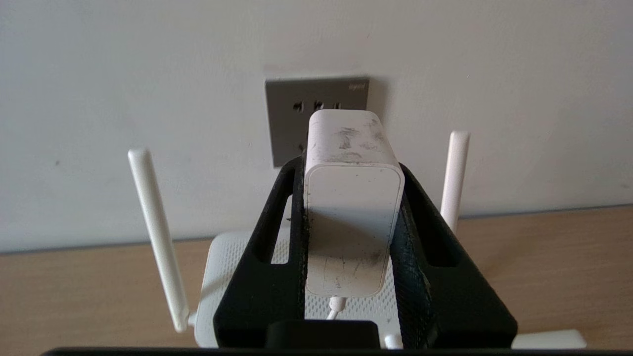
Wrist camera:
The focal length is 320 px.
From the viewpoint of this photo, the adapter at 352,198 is 0.09 m away.
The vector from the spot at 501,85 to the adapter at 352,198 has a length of 0.29 m.
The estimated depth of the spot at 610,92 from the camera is 0.32 m.
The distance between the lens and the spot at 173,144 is 0.29 m.
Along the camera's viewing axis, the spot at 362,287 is 0.12 m out.
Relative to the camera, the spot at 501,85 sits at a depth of 0.31 m.
